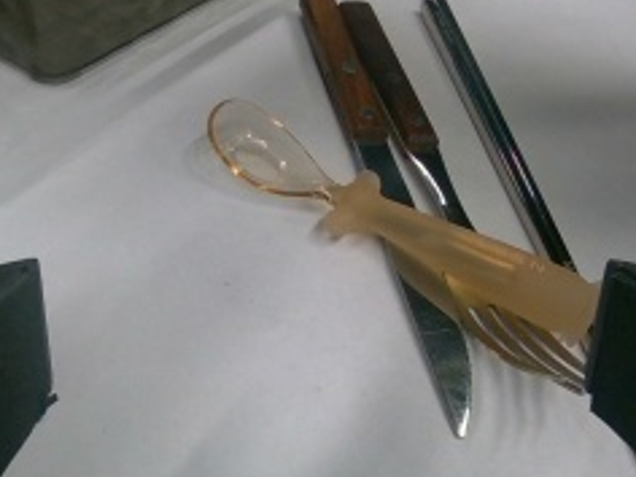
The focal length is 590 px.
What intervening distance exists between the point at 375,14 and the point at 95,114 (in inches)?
5.37

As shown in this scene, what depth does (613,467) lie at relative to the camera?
0.157 metres

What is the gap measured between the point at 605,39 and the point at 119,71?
9.80 inches

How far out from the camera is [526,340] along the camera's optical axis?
0.167 m

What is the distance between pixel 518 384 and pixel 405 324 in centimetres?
3.4

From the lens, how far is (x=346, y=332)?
167 mm

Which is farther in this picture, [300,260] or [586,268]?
[586,268]

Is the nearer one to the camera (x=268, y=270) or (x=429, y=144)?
(x=268, y=270)

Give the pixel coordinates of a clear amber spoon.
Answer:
(394, 225)

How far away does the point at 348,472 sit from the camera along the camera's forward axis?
141 mm

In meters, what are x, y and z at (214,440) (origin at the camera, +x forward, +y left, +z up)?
(0.138, 0.025, -0.049)

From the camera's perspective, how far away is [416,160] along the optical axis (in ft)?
0.695

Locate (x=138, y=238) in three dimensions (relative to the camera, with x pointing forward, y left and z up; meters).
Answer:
(0.173, 0.054, 0.000)

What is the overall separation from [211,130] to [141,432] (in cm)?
10.8

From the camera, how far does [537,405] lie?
6.46 inches

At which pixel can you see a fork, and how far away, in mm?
(516, 335), 168 mm

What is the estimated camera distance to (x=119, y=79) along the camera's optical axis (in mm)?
220

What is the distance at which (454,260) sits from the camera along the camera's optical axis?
17.7 cm

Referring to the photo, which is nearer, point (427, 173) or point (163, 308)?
point (163, 308)
